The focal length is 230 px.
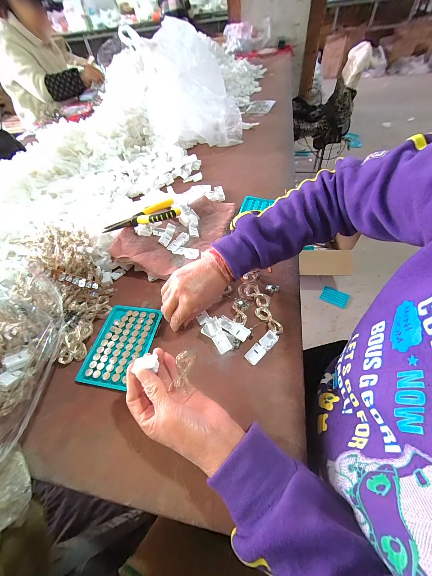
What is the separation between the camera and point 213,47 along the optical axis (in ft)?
3.790

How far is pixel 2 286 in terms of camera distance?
433 mm

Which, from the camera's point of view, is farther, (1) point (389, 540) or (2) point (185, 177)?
(2) point (185, 177)

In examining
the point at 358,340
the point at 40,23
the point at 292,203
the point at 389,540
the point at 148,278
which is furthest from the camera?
the point at 40,23

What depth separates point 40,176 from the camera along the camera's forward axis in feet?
2.113

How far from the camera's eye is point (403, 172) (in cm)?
23.1

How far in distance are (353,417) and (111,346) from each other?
338 mm

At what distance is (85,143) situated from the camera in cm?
73.6

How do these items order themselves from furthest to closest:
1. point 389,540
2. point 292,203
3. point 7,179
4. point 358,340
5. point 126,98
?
point 126,98
point 7,179
point 292,203
point 358,340
point 389,540

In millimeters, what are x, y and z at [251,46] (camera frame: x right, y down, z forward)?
(236, -1624, 1542)

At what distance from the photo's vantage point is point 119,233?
0.467 meters

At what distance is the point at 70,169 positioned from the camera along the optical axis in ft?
2.266

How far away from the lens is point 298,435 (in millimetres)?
271

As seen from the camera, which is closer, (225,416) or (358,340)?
(225,416)

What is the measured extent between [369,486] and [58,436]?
14.11 inches

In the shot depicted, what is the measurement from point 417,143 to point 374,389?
256 mm

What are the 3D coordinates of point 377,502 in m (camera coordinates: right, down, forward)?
(0.124, 0.165, 0.176)

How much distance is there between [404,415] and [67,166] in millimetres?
906

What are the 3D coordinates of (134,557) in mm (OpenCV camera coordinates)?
(-141, 465, 396)

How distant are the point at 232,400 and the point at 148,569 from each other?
0.362 meters

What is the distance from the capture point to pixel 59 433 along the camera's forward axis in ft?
1.015

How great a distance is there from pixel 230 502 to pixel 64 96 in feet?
5.933
